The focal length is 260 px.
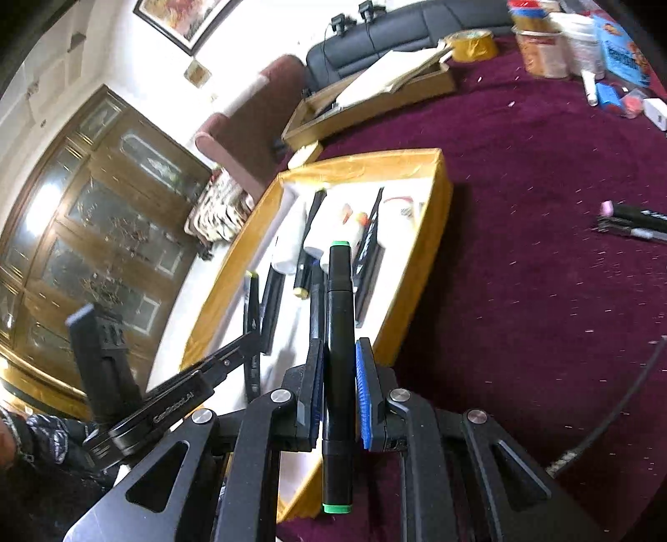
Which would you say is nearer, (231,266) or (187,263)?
(231,266)

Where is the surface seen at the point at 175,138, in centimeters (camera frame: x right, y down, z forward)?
(-204.7, -183.7, 243.4)

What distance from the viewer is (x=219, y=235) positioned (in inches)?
78.51

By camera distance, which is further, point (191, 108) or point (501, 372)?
point (191, 108)

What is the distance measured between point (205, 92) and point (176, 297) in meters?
2.32

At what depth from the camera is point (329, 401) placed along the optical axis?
103 millimetres

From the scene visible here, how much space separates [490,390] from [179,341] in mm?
2642

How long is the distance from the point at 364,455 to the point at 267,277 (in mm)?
211

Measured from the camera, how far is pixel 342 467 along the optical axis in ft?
0.28

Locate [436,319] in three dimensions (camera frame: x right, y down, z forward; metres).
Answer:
(0.069, 0.026, 0.163)

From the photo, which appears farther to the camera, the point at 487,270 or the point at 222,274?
the point at 222,274

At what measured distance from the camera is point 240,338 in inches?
7.29

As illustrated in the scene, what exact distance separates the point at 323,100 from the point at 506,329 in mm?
555

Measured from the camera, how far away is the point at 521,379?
0.11 metres

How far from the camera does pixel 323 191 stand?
288 millimetres

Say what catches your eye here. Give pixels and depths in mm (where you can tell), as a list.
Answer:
- tape roll [473, 43]
- maroon tablecloth [520, 292]: 135 mm

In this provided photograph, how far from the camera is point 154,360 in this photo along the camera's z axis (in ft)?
7.92

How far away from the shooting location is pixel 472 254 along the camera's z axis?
168 mm
